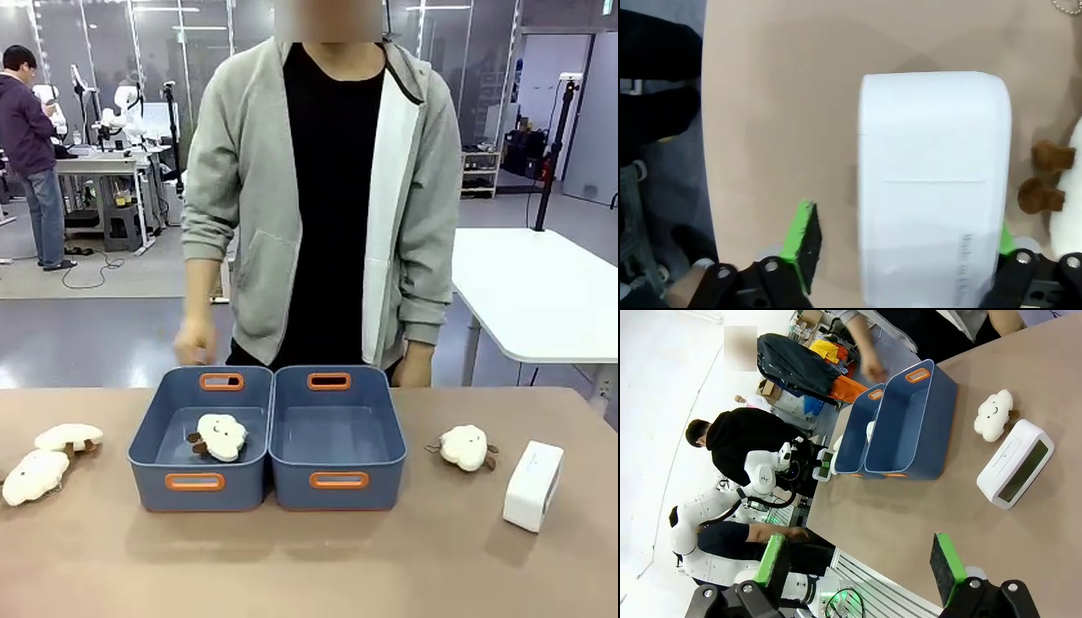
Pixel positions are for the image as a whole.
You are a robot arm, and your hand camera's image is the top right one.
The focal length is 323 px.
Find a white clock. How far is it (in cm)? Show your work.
Location: (933, 192)
Opposite edges: (858, 199), (1003, 209)
Apparent size = sqrt((1003 - 858)^2 + (209 - 199)^2) = 145 px
Physical size ≈ 4.7 cm
Depth = focal length * physical size / apparent size = 323 * 4.7 / 145 = 10.5 cm
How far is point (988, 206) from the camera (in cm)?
9.7
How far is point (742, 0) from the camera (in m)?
0.157
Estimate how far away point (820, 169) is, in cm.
17.0
